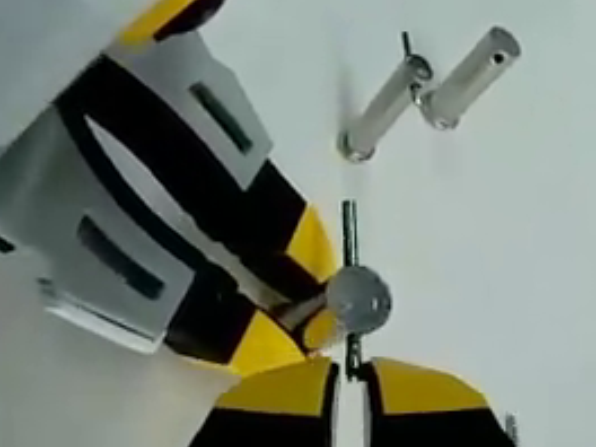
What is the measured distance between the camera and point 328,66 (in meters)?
0.244

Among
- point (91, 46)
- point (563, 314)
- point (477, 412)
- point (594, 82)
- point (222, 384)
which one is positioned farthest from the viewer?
point (594, 82)

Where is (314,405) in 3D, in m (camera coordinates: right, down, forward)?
(0.003, 0.037, 0.092)

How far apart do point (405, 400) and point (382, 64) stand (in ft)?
0.692

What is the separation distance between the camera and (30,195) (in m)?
0.091

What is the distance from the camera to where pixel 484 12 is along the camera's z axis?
12.75 inches

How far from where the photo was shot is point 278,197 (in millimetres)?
150

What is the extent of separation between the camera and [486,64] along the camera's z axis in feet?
0.685

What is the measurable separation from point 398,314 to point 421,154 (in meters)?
0.088

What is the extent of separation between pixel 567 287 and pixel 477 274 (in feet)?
0.221

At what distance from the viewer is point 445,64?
0.914 feet

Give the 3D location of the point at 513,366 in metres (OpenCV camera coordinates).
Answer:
(0.102, 0.073, 0.209)

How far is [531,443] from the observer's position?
7.67 inches

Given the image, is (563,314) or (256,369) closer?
(256,369)

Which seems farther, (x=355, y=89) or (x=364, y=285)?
(x=355, y=89)

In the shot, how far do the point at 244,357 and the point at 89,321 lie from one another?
4.5 centimetres

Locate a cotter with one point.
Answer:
[346,242]

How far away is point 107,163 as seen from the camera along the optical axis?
0.111 meters
